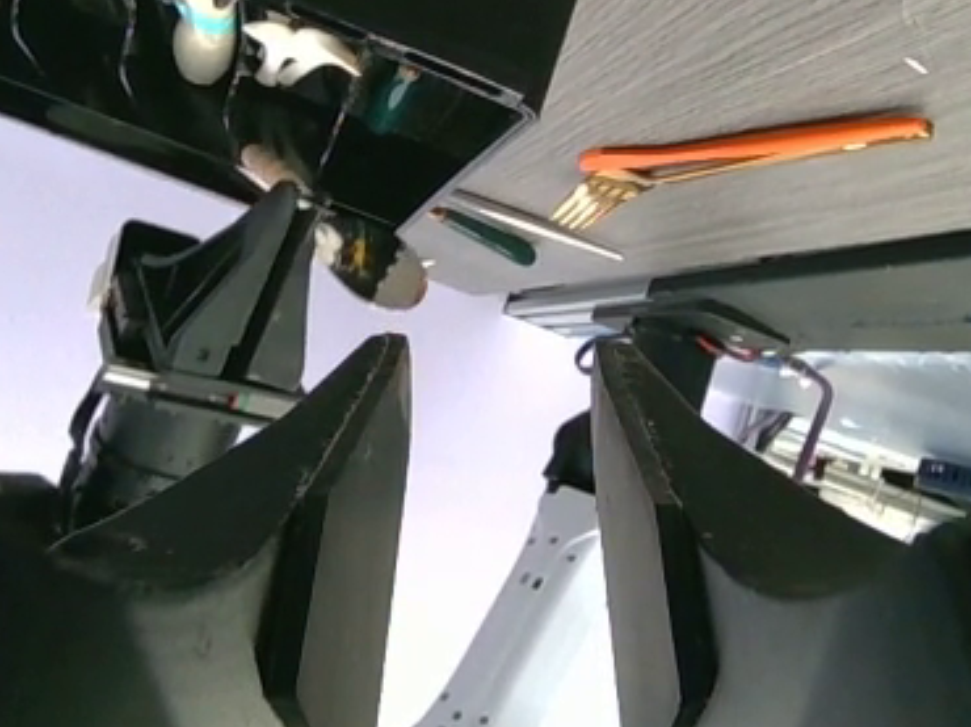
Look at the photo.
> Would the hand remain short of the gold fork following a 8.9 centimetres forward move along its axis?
Yep
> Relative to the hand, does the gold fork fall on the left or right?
Should be right.
